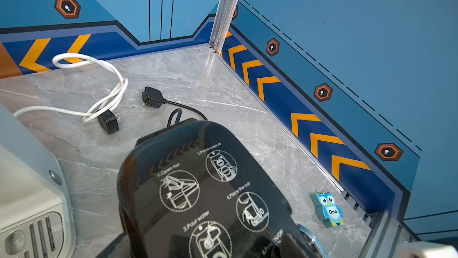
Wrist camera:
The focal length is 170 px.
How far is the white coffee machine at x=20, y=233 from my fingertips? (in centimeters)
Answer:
29.8
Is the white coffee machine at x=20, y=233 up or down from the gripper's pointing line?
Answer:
down
